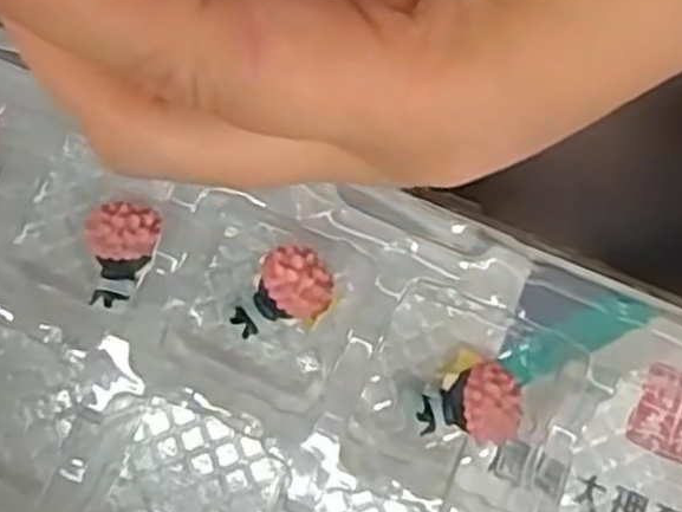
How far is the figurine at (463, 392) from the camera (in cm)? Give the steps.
Endpoints: (415, 413), (523, 413)
Physical size ≈ 2.8 cm
Size in the image = 523 - 415 = 108 px
Focal length ≈ 870 px
Depth = focal length * physical size / size in the image = 870 * 2.8 / 108 = 22.6 cm
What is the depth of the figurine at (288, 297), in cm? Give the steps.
Endpoints: (236, 306), (332, 306)
Physical size ≈ 2.5 cm
Size in the image = 332 - 236 = 96 px
Depth = focal length * physical size / size in the image = 870 * 2.5 / 96 = 22.7 cm
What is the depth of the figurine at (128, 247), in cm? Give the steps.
Endpoints: (114, 199), (113, 306)
Physical size ≈ 2.8 cm
Size in the image = sqrt((114 - 113)^2 + (306 - 199)^2) = 107 px
Depth = focal length * physical size / size in the image = 870 * 2.8 / 107 = 22.8 cm
